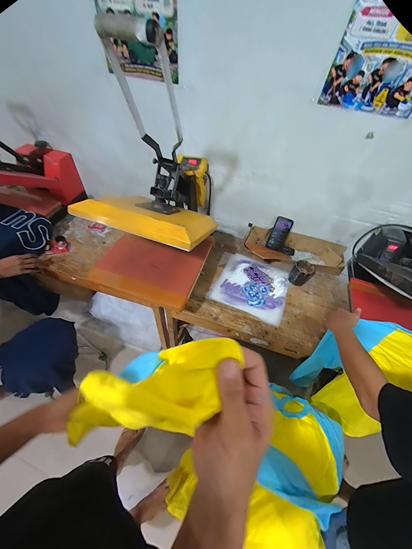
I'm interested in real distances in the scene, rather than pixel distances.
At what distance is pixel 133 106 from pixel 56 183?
825 mm

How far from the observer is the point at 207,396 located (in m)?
0.196

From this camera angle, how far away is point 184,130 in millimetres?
958

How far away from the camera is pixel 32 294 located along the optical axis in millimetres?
1154

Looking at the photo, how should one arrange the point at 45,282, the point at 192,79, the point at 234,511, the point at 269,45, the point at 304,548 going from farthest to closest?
the point at 45,282, the point at 269,45, the point at 192,79, the point at 304,548, the point at 234,511

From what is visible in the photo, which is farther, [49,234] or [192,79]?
[49,234]

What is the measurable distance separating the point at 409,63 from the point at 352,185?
365mm

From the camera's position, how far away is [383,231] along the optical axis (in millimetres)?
932

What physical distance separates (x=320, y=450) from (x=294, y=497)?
171 millimetres

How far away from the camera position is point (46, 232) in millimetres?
1058

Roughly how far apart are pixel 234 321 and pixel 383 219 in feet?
2.562

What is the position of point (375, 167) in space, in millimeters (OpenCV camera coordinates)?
(637, -403, 822)

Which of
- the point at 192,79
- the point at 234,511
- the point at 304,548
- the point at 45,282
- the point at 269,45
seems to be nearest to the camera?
the point at 234,511

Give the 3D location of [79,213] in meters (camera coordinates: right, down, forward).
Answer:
(-0.369, -0.178, 0.638)

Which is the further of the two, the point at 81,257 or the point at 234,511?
the point at 81,257

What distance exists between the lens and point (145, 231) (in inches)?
23.41

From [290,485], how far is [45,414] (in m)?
0.722

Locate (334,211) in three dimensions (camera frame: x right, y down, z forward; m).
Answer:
(0.582, -0.285, 0.995)

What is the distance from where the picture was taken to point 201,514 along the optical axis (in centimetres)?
21.2

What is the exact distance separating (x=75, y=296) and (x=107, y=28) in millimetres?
1576

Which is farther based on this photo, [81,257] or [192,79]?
[81,257]

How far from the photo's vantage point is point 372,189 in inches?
34.90

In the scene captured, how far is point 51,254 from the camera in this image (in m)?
1.037
